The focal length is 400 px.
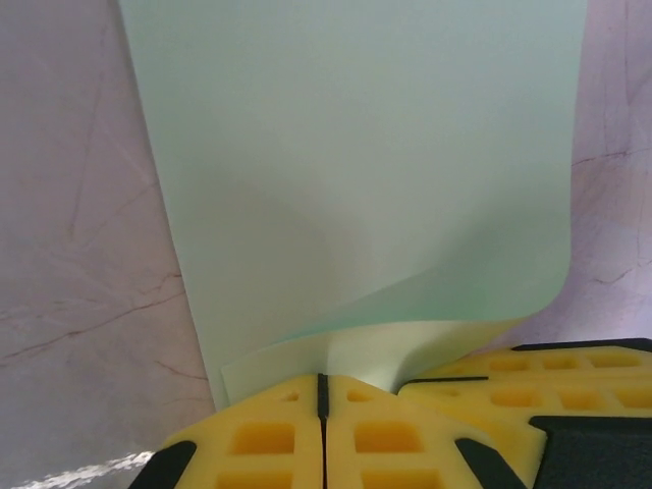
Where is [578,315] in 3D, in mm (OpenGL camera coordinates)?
(94, -25, -145)

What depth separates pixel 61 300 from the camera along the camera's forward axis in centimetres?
6.1

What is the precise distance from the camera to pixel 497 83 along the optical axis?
0.284ft

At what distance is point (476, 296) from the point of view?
0.359 feet

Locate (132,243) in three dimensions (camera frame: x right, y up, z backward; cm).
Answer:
(-3.0, 0.0, -6.3)

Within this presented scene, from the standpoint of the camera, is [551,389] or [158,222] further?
[551,389]

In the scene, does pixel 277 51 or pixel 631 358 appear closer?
pixel 277 51

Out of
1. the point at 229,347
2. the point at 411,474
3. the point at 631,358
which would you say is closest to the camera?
the point at 411,474

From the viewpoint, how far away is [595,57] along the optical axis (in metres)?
0.10

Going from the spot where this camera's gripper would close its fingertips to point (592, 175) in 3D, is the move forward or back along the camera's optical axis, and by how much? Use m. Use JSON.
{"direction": "forward", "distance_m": 0.024}

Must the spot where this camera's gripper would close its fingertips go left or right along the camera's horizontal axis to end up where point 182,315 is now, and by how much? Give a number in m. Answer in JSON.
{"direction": "left", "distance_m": 0.025}

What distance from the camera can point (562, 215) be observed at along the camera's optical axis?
0.12 meters

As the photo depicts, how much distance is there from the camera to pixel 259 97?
0.06 meters

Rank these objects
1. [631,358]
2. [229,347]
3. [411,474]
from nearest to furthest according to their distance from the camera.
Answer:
[411,474]
[229,347]
[631,358]

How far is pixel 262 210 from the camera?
0.234 ft

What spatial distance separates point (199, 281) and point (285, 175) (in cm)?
2.4

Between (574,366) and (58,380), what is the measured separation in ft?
0.38

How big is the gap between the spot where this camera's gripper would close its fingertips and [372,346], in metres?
0.02

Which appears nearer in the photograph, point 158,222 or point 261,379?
point 158,222

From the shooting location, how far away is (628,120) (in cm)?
11.6

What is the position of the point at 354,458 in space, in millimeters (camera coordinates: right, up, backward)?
(5, -31, -58)

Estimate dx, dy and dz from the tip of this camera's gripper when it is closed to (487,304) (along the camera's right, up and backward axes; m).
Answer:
(0.047, 0.019, -0.021)

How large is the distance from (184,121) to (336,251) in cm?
3.8

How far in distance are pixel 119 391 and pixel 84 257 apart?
0.03 m

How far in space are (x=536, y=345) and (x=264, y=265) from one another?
90mm

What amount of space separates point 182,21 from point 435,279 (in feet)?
0.25

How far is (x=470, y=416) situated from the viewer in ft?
0.28
